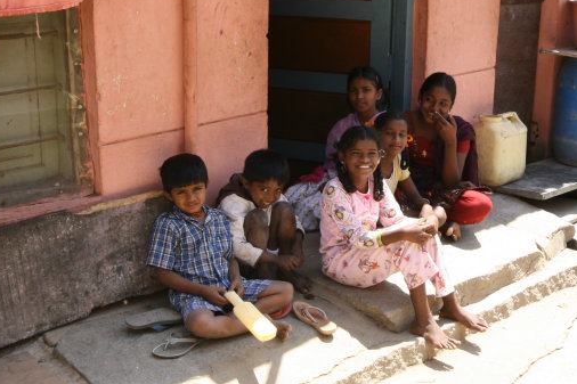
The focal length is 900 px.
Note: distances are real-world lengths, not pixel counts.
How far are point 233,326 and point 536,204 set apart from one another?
11.3ft

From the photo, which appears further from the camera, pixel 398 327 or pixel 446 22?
pixel 446 22

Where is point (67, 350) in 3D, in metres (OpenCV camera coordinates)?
(-1.07, 0.77, 4.50)

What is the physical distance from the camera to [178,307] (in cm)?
477

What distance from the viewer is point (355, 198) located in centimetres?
509

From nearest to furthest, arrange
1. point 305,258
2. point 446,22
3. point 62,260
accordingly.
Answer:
point 62,260
point 305,258
point 446,22

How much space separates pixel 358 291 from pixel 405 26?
7.36 feet

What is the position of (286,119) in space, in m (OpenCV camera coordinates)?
(-0.01, -0.58, 7.07)

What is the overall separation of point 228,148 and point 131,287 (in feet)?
3.34

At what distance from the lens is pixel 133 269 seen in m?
5.01

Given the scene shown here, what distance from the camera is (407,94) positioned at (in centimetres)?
662

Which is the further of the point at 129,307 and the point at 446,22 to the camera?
the point at 446,22

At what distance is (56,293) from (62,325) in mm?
178

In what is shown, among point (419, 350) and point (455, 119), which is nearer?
point (419, 350)

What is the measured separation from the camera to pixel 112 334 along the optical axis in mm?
4654

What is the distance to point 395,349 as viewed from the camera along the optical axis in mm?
4822

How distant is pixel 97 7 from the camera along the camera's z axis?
4.57 metres

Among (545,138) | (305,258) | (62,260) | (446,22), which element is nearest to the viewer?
(62,260)

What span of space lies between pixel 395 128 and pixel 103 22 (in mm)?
1907

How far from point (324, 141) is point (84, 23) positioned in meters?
2.66

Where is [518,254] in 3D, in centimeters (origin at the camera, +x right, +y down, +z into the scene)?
(154, 42, 595)

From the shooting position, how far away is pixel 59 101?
4.77 metres

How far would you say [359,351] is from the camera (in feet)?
15.5
